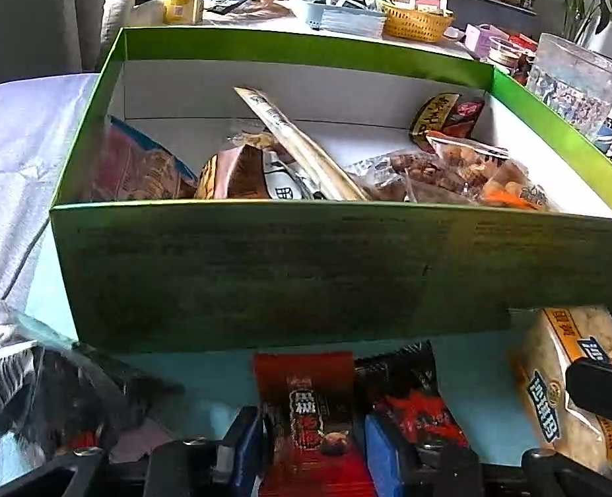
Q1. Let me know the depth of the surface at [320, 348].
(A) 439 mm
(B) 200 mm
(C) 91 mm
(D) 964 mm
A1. B

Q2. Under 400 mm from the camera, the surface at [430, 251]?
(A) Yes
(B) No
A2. A

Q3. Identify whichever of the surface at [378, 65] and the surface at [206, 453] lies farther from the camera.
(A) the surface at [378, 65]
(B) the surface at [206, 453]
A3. A

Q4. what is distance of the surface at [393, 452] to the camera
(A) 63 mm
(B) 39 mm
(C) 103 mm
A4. C

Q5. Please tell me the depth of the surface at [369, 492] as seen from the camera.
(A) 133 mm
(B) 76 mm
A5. A

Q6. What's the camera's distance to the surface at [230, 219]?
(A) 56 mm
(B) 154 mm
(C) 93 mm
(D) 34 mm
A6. B

